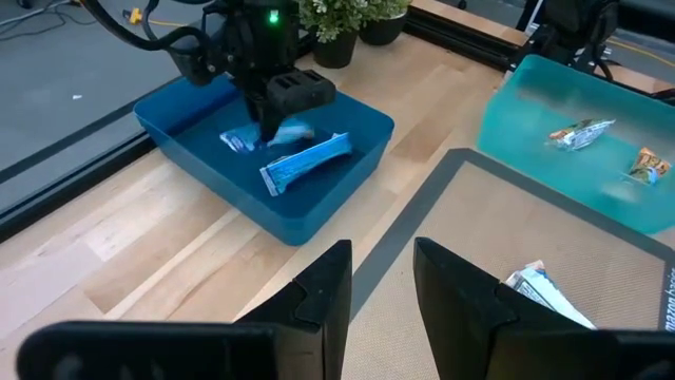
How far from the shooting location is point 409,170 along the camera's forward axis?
44.6 centimetres

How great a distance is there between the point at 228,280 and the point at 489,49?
598 millimetres

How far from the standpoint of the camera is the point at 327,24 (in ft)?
1.511

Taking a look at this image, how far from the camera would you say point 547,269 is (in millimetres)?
368

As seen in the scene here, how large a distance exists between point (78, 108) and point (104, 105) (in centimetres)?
12.3

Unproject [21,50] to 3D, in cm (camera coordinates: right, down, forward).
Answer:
(-189.4, -85.0, 201.1)

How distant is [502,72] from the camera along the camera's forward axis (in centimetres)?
60.8

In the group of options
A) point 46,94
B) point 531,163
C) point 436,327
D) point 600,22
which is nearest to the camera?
point 436,327

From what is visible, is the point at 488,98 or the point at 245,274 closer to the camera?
the point at 245,274

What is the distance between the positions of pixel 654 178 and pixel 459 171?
0.252 metres

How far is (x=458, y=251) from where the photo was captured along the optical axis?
37.5cm

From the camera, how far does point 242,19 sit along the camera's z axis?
0.977 ft

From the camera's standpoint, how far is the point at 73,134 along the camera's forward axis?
162.0 cm

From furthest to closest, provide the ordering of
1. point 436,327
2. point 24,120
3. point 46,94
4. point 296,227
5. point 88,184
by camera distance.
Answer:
point 46,94
point 24,120
point 88,184
point 296,227
point 436,327

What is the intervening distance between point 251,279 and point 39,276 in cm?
20.3

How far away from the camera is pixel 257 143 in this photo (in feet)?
1.498

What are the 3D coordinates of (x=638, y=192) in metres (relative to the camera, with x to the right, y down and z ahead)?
(0.334, -0.001, 0.379)

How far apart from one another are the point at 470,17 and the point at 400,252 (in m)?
0.593

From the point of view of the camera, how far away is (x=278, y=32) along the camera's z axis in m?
0.311

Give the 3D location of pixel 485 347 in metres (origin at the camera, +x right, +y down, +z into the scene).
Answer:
(0.026, 0.027, 0.060)

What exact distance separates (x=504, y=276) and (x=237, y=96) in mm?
425

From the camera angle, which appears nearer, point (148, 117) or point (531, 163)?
point (148, 117)

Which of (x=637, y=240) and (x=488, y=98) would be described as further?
(x=488, y=98)
